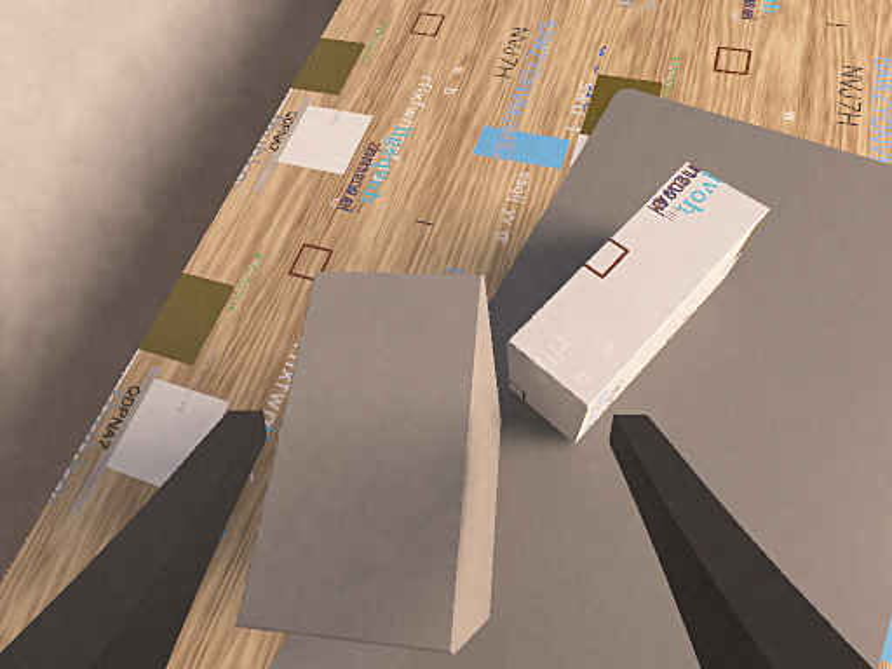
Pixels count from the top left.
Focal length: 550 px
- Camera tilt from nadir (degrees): 25
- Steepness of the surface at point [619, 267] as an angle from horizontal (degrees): 0
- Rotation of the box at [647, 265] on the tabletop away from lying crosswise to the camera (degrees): 45
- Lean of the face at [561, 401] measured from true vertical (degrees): 0
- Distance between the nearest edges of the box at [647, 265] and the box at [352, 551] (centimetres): 1.7
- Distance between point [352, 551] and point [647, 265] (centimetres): 18.8
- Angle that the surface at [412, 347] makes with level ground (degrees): 0
